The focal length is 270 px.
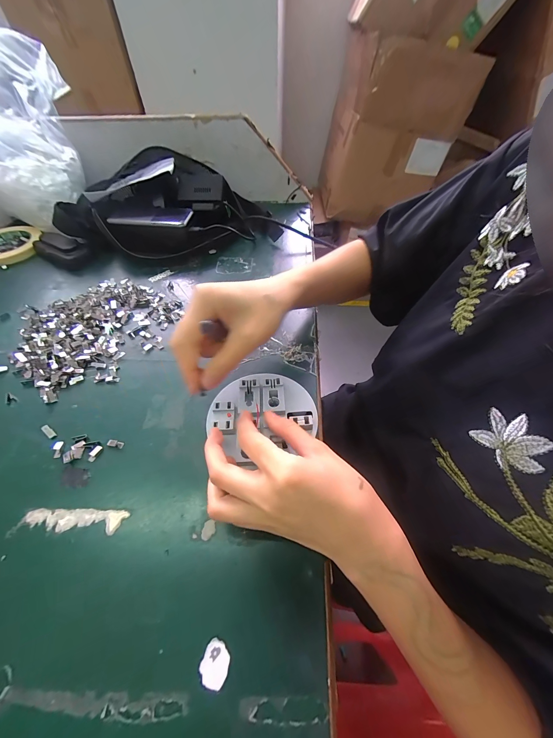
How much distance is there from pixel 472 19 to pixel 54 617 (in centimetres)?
167.2

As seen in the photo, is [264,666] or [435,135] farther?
[435,135]

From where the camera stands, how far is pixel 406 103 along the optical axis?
101.5 centimetres

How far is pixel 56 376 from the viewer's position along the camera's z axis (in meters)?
0.302

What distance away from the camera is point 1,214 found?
1.684 ft

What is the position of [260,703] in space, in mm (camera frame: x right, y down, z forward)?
(-9, 198, 162)

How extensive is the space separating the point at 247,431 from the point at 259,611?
0.410 feet

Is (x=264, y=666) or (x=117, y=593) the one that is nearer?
(x=264, y=666)

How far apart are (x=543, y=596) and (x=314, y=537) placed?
0.125m

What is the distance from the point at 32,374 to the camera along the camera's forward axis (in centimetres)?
30.6

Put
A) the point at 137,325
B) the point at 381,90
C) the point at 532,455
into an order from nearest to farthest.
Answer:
1. the point at 532,455
2. the point at 137,325
3. the point at 381,90

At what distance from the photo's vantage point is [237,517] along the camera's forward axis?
187mm

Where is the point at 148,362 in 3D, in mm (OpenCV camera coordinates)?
(-151, -7, 322)

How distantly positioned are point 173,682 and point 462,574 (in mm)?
208

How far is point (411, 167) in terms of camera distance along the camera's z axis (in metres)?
1.148

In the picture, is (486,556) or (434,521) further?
(434,521)

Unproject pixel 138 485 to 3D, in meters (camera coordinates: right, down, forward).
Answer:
(-0.120, 0.102, 0.239)

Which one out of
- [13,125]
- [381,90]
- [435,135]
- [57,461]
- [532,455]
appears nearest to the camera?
[532,455]

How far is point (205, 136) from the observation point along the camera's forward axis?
476 mm

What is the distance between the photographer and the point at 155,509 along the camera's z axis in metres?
0.229

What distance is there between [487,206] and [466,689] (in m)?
0.333

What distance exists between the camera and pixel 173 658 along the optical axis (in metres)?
0.175

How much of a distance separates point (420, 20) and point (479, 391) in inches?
54.93
